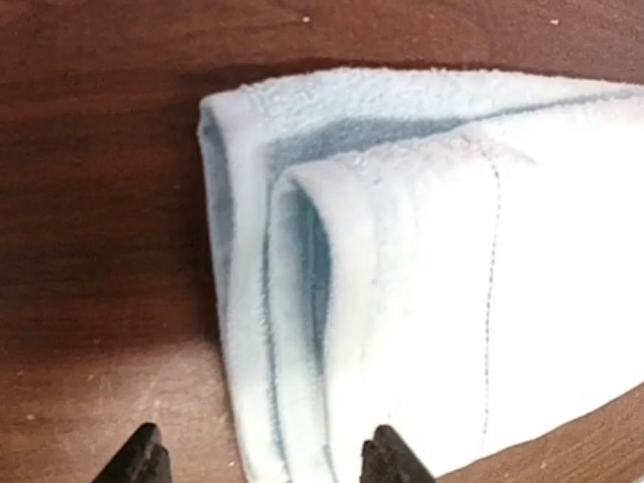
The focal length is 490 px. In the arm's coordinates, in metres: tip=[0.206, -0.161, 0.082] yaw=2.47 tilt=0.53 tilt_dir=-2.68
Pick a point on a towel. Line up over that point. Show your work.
Towel: pixel (439, 238)
Where the gripper would land: (212, 356)
Gap right in the image ≈ 0.067 m
Gap up in the image ≈ 0.042 m
Image right, in the arm's axes = (cos(yaw), sin(yaw)) = (cos(2.47), sin(2.47)) = (-0.783, 0.622)
Image up, in the arm's axes = (-sin(yaw), cos(yaw)) = (-0.622, -0.783)
Move = gap right × image right + gap up × image up = 0.067 × (-0.783, 0.622) + 0.042 × (-0.622, -0.783) = (-0.079, 0.009) m
Goal = tip + move = (0.206, -0.161) + (-0.079, 0.009) = (0.127, -0.152) m
Distance to move = √((-0.079)² + 0.009²) = 0.080 m
Lined up before the move (within 0.02 m)? 0.080 ≥ 0.02, so no
